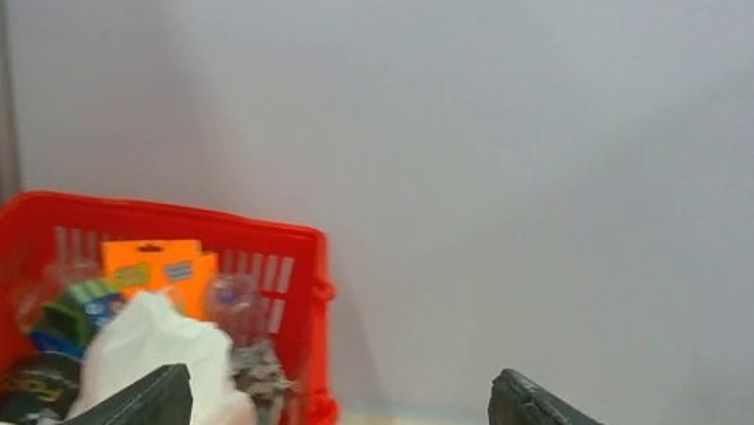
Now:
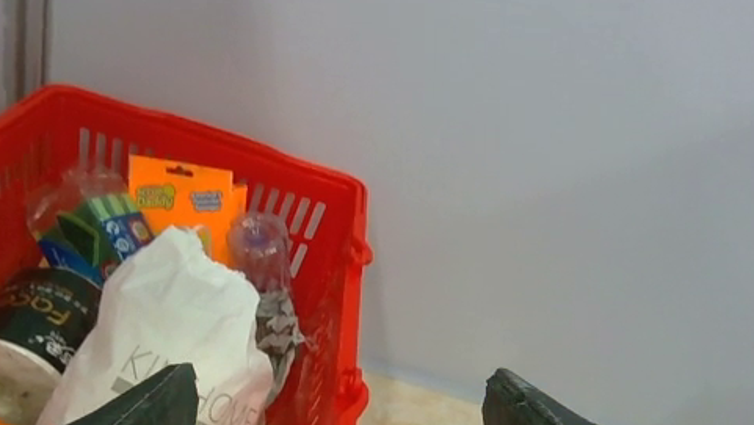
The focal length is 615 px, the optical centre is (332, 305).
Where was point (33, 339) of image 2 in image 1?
[26, 417]
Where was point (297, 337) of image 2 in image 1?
[282, 383]
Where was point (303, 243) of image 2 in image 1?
[278, 299]
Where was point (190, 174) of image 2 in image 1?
[160, 250]
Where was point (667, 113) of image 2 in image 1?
[587, 119]
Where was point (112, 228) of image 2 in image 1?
[92, 309]
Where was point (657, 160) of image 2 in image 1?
[590, 163]
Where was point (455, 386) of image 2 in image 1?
[455, 415]
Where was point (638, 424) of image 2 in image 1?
[642, 422]
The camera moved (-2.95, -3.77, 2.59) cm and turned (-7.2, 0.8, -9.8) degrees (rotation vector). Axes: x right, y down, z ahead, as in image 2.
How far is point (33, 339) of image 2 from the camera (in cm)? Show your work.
In image 1: (26, 417)
Lens distortion: small
Corrected for the turn = (26, 417) rotated by (7.2, -0.8, 9.8) degrees = (10, 285)
Shift in y = 285 - 339 = -54 px
Pixels from centre = 285 - 305 = -20 px
Depth = (focal length * move down - pixels from centre * move ahead) / shift = (615 * (-3.77) - (-20) * 2.59) / (-54) = (-2318.55 - (-51.8)) / (-54) = -2266.75 / (-54) = 42.0 cm
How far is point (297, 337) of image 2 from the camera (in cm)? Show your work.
In image 1: (282, 383)
Lens distortion: small
Corrected for the turn = (282, 383) rotated by (7.2, -0.8, 9.8) degrees = (268, 295)
Shift in y = 295 - 337 = -42 px
Pixels from centre = 295 - 305 = -10 px
Depth = (focal length * move down - pixels from centre * move ahead) / shift = (615 * (-3.77) - (-10) * 2.59) / (-42) = (-2318.55 - (-25.9)) / (-42) = -2292.65 / (-42) = 54.6 cm
